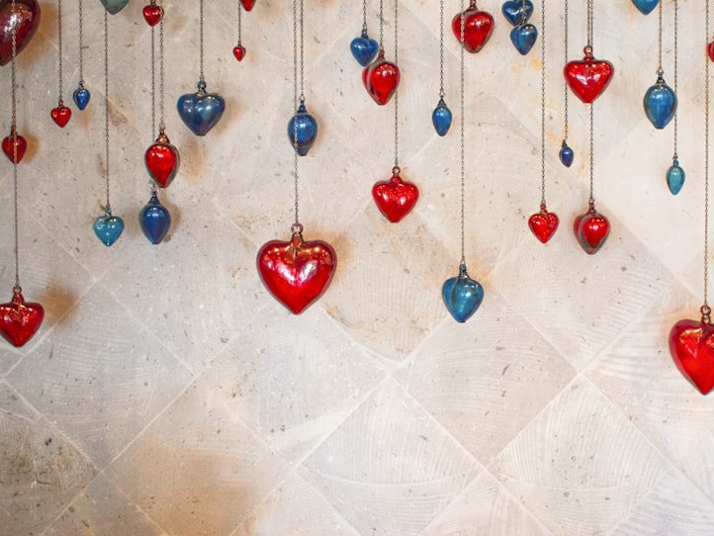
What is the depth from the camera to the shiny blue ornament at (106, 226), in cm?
176.9
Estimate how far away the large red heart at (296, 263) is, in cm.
175.7
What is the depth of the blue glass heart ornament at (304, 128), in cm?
178.8
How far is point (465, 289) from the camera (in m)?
1.78
